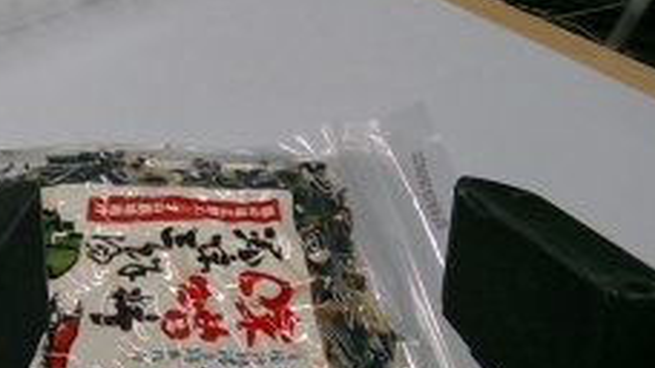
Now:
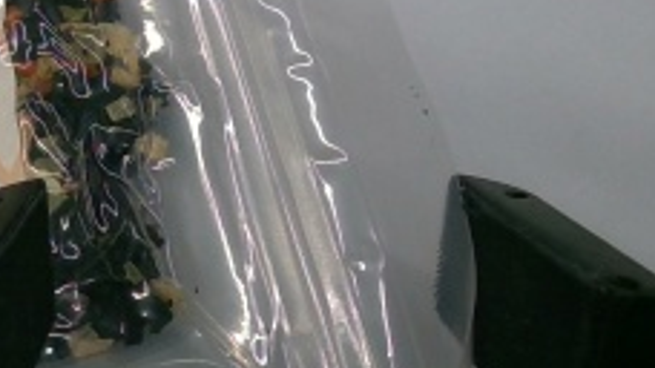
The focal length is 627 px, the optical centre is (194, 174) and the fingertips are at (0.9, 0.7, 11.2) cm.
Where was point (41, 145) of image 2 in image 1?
[332, 351]
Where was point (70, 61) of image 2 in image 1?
[344, 308]
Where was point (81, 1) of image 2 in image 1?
[347, 274]
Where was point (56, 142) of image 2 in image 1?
[340, 352]
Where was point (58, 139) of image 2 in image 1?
[342, 351]
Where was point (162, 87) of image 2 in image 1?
[400, 336]
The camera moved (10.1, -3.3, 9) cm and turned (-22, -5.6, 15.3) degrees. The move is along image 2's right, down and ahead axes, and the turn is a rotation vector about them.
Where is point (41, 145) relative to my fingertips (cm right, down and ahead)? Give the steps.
Match in image 1: (332, 351)
Lens distortion: small
With the camera's turn undone = (332, 351) rotated by (22, 5.6, -15.3) degrees = (404, 58)
Disparity in x = 404 - 41 = 363 px
Pixels from centre = 404 - 194 = 210 px
Depth = (focal length × move right - pixels from centre × move ahead) / disparity = (627 × 10.1 - 210 × 9) / 363 = (6332.7 - 1890) / 363 = 4442.7 / 363 = 12.2 cm
Right of the camera = (x - centre x) × depth / focal length = (41 - 194) × 12.2 / 627 = -3.0 cm
Down from the camera = (y - centre y) × depth / focal length = (145 - 174) × 12.2 / 627 = -0.6 cm
From the fingertips = (right, down, depth) - fingertips = (-3.0, -0.6, 12.2) - (0.9, 0.7, 11.2) = (-3.9, -1.3, 1.0) cm
Between the fingers? maybe
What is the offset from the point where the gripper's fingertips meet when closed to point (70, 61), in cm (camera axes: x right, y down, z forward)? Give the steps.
Match in image 1: (344, 308)
Lens distortion: small
With the camera's turn undone = (344, 308) rotated by (22, 5.6, -15.3) degrees = (410, 12)
Disparity in x = 410 - 70 = 340 px
Pixels from centre = 410 - 194 = 216 px
Depth = (focal length × move right - pixels from centre × move ahead) / disparity = (627 × 10.1 - 216 × 9) / 340 = (6332.7 - 1944) / 340 = 4388.7 / 340 = 12.9 cm
Right of the camera = (x - centre x) × depth / focal length = (70 - 194) × 12.9 / 627 = -2.6 cm
Down from the camera = (y - centre y) × depth / focal length = (61 - 174) × 12.9 / 627 = -2.3 cm
From the fingertips = (right, down, depth) - fingertips = (-2.6, -2.3, 12.9) - (0.9, 0.7, 11.2) = (-3.5, -3.0, 1.7) cm
Between the fingers? no
